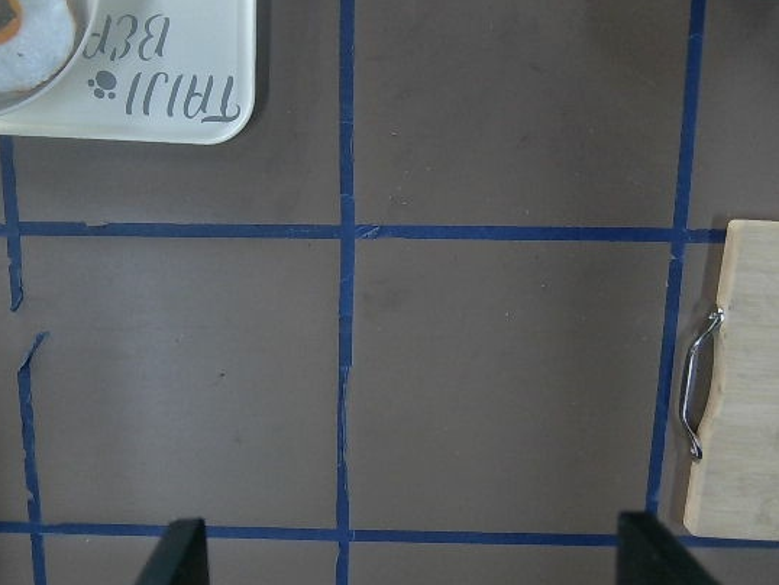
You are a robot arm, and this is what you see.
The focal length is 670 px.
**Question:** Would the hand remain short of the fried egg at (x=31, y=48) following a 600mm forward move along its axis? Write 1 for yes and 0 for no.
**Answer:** 0

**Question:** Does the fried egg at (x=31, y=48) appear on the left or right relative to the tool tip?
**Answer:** Confirmed: left.

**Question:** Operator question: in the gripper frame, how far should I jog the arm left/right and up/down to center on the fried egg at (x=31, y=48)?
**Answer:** The gripper should go 235mm to the left and 186mm up.

